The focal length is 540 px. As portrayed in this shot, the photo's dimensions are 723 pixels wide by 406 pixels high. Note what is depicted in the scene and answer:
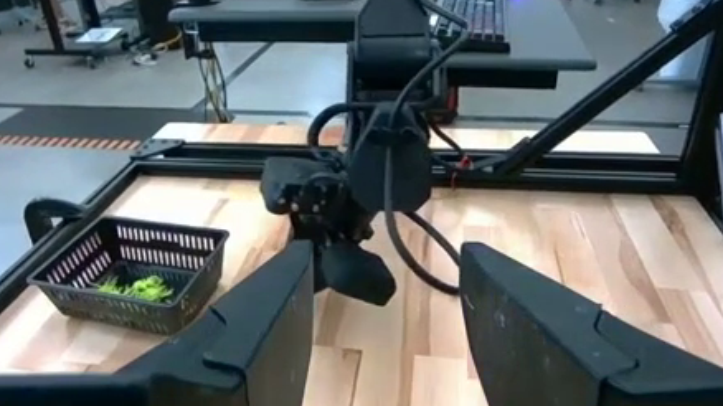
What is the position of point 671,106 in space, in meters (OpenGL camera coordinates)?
(1.670, 0.525, -2.913)

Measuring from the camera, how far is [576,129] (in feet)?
2.050

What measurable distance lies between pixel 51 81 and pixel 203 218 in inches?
151.69

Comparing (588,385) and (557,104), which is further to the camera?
(557,104)

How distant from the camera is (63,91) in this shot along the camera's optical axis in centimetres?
355.3

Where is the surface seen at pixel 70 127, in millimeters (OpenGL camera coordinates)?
(-1716, 442, -3045)

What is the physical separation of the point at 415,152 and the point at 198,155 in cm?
47.1

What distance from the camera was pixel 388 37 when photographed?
43.4 centimetres

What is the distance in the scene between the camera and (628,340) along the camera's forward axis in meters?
0.069

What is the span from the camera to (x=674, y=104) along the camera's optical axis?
115.44 inches

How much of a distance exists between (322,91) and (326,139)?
2.485 meters

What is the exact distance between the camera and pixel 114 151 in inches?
109.09

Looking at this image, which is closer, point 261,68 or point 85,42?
point 261,68

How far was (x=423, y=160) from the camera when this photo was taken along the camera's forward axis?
38.3cm

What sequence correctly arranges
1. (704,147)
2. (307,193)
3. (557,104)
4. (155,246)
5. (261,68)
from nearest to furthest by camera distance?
(307,193) < (155,246) < (704,147) < (557,104) < (261,68)

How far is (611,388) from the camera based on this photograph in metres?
0.060

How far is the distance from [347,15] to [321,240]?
606 millimetres

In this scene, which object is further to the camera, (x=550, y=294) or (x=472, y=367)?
(x=472, y=367)

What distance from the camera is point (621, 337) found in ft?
0.226

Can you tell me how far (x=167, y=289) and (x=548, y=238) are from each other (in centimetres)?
40.4

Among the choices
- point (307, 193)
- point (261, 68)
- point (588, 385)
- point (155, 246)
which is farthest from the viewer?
point (261, 68)

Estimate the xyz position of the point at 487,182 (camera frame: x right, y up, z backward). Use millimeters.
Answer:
(158, 27, -678)

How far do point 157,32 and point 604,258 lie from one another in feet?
13.966
